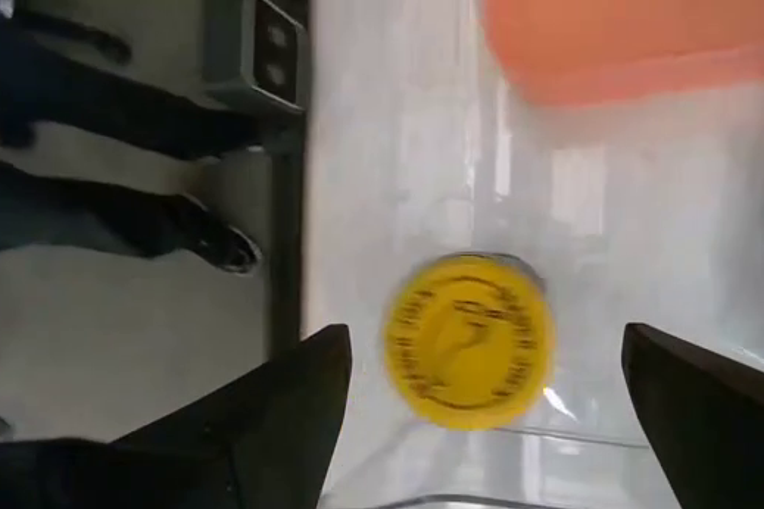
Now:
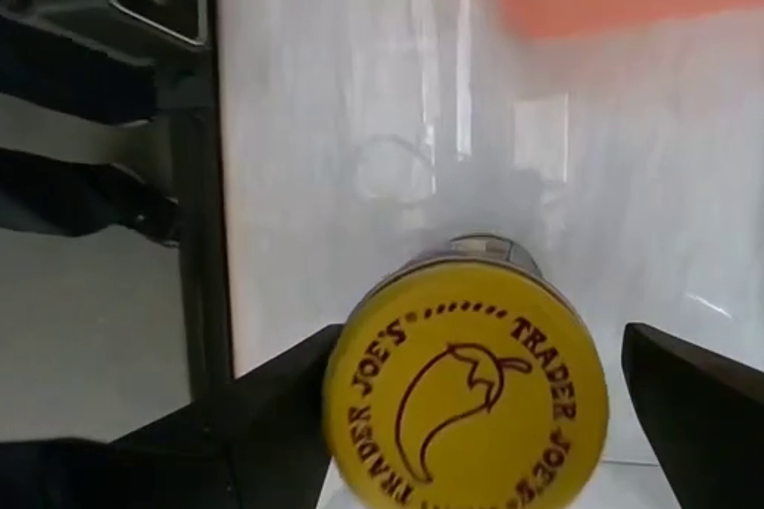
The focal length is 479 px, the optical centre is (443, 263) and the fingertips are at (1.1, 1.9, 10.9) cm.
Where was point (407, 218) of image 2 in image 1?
[448, 240]
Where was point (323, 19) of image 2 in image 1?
[387, 91]
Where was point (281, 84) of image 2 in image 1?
[353, 137]
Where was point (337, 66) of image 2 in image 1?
[397, 125]
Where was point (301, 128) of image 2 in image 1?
[367, 169]
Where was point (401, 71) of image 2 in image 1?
[446, 129]
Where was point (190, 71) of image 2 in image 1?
[285, 126]
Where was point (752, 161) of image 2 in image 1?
[711, 206]
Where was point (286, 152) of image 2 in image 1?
[355, 186]
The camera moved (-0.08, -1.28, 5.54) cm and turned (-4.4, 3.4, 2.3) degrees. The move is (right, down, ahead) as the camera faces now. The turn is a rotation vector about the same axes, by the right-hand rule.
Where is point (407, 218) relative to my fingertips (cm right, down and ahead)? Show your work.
Same point in image 1: (448, 240)
Lens distortion: small
Corrected for the turn = (448, 240) rotated by (4.4, -3.4, -2.3) degrees = (418, 203)
Parallax in y = 203 − 218 = -15 px
Pixels from centre = 203 − 263 = -60 px
Depth = (focal length × move down − pixels from centre × move ahead) ÷ parallax = (479 × (-1.28) − (-60) × 5.54) ÷ (-15) = (-613.12 − (-332.4)) ÷ (-15) = -280.72 ÷ (-15) = 18.7 cm
Right of the camera = (x − centre x) × depth ÷ focal length = (407 − 443) × 18.7 ÷ 479 = -1.4 cm
Down from the camera = (y − centre y) × depth ÷ focal length = (218 − 263) × 18.7 ÷ 479 = -1.8 cm
From the fingertips = (right, down, depth) − fingertips = (-1.4, -1.8, 18.7) − (1.1, 1.9, 10.9) = (-2.5, -3.7, 7.8) cm
Between the fingers? no
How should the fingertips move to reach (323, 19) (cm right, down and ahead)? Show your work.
Same point in image 1: (387, 91)
Lens distortion: small
Corrected for the turn = (387, 91) rotated by (4.4, -3.4, -2.3) degrees = (348, 49)
Parallax in y = 49 − 19 = 30 px
Pixels from centre = 49 − 263 = -214 px
Depth = (focal length × move down − pixels from centre × move ahead) ÷ parallax = (479 × (-1.28) − (-214) × 5.54) ÷ 30 = (-613.12 − (-1185.56)) ÷ 30 = 572.44 ÷ 30 = 19.1 cm
Right of the camera = (x − centre x) × depth ÷ focal length = (323 − 443) × 19.1 ÷ 479 = -4.8 cm
Down from the camera = (y − centre y) × depth ÷ focal length = (19 − 263) × 19.1 ÷ 479 = -9.7 cm
From the fingertips = (right, down, depth) − fingertips = (-4.8, -9.7, 19.1) − (1.1, 1.9, 10.9) = (-5.9, -11.6, 8.2) cm
Between the fingers? no
